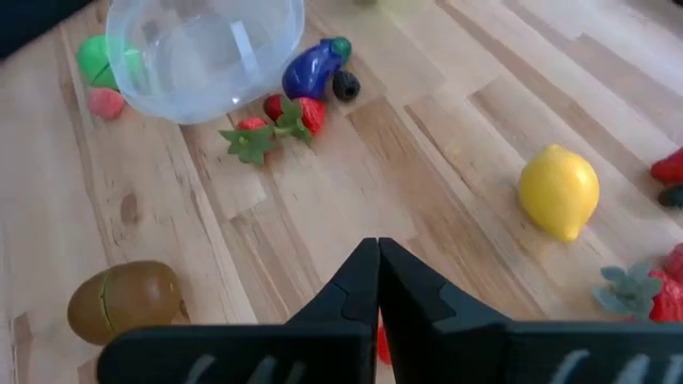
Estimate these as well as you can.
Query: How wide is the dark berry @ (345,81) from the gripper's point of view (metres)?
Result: About 0.025 metres across.
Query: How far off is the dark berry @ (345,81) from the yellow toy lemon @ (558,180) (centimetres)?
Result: I'd say 17.4 centimetres.
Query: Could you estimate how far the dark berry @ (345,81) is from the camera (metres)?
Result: Roughly 0.288 metres from the viewpoint.
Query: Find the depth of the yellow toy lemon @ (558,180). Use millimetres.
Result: Depth: 206 millimetres.
